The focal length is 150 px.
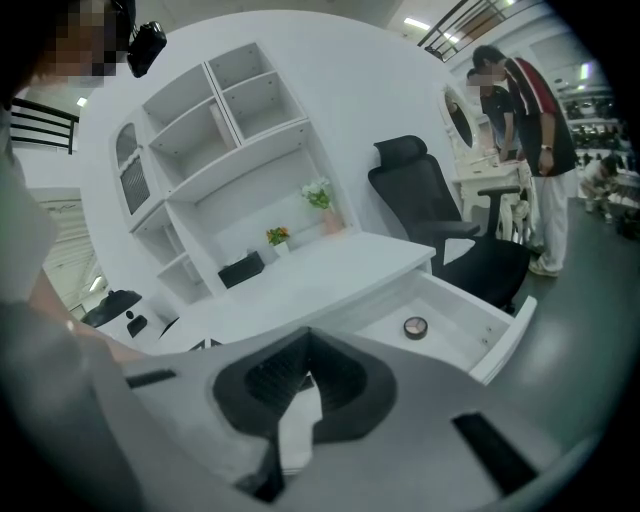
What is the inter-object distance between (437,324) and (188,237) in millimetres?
904

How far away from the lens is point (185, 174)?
2.128 feet

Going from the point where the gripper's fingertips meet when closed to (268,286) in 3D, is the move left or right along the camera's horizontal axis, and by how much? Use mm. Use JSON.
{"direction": "left", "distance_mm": 141}

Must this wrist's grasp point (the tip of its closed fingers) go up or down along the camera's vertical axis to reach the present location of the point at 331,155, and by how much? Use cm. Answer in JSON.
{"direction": "up", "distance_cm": 44.8}

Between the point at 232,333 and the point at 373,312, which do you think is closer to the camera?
the point at 232,333

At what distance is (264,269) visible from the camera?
2.448 ft

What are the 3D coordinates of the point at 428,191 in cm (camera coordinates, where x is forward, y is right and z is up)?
(70.9, 67.6, 37.1)

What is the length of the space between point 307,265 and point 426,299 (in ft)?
1.22

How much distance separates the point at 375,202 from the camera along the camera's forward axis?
85.0cm

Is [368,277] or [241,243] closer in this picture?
[368,277]

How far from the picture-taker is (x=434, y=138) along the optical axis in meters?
0.79

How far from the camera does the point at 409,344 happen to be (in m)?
0.24

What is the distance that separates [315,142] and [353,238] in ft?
1.47

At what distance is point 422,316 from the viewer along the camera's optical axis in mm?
278

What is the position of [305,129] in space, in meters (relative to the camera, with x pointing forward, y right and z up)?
(0.539, -0.026, 0.542)

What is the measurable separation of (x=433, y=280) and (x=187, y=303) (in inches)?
41.24

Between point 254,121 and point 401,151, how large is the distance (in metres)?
0.83

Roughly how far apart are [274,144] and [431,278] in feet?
2.42

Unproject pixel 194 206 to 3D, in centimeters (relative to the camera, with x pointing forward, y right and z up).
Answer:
(68.9, -64.4, 27.0)

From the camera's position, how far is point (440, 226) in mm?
390

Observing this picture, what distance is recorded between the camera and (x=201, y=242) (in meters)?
0.66

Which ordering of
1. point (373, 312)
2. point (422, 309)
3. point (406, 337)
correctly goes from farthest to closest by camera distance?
point (373, 312)
point (422, 309)
point (406, 337)

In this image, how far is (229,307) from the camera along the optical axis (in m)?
0.47

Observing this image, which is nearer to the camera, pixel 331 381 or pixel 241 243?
pixel 331 381

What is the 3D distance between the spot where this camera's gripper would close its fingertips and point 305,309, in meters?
0.19

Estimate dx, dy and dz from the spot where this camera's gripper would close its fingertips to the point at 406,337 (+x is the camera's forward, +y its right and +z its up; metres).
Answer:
(0.150, 0.200, -0.114)

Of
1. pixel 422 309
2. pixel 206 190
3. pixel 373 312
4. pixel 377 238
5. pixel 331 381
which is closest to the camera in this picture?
pixel 331 381
